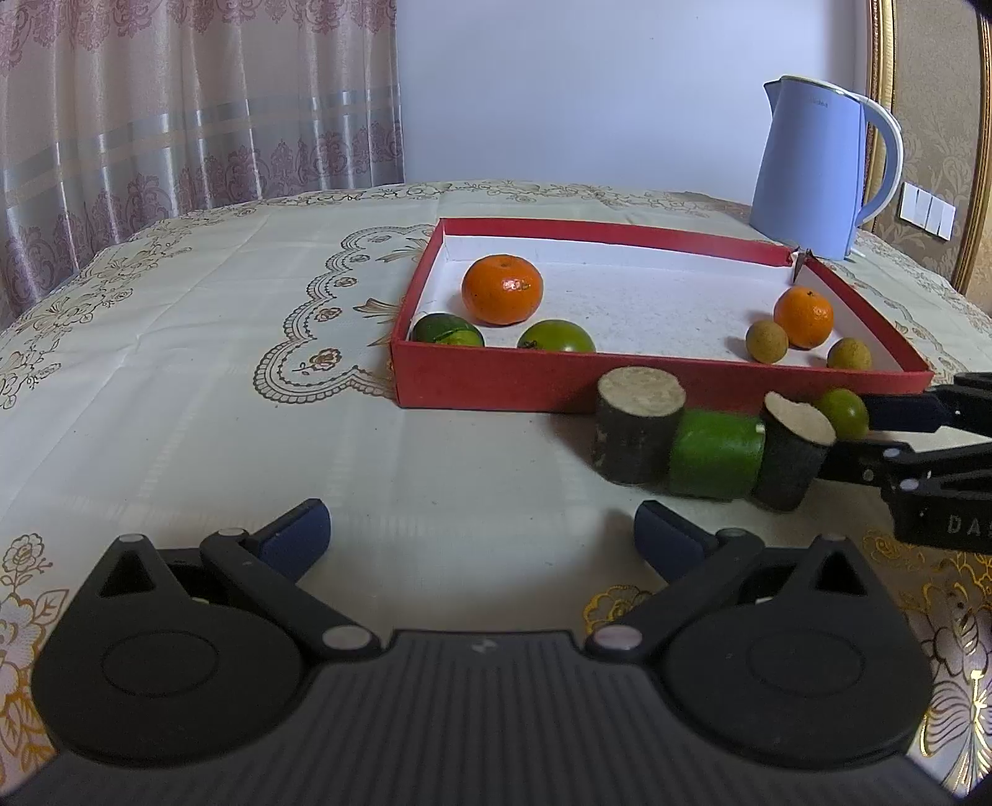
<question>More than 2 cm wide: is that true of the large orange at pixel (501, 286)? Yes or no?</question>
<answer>yes</answer>
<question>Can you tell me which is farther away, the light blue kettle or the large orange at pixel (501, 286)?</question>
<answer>the light blue kettle</answer>
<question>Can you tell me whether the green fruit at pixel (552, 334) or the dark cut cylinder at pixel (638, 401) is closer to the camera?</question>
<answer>the dark cut cylinder</answer>
